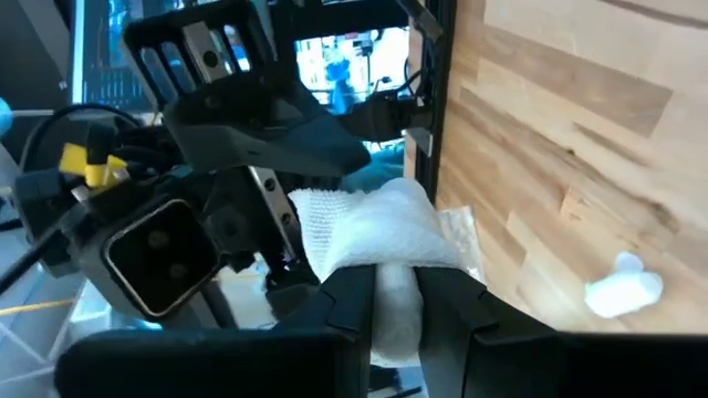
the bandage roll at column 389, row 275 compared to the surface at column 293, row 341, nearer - The surface at column 293, row 341
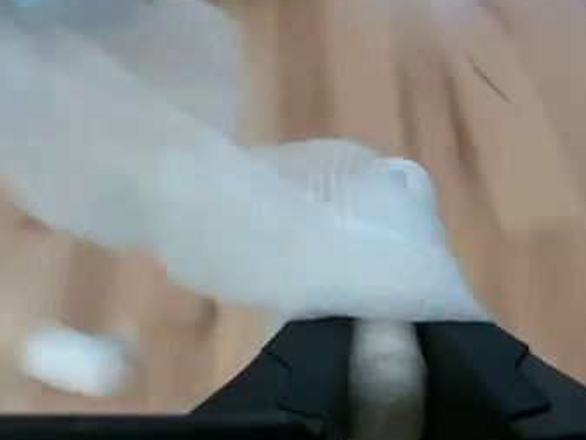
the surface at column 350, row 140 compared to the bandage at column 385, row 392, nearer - The bandage at column 385, row 392
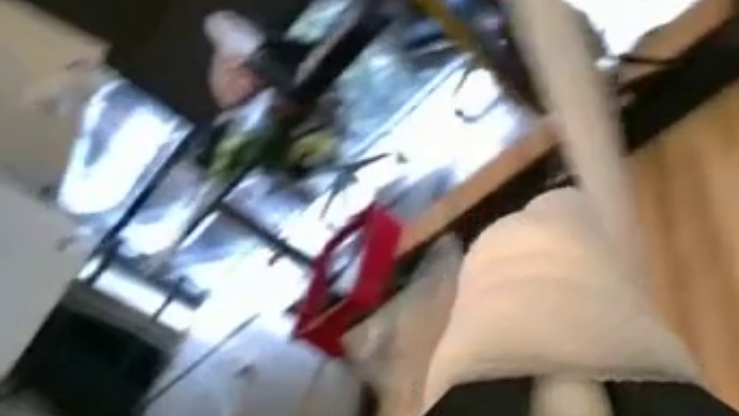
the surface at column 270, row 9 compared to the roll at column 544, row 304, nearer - The roll at column 544, row 304
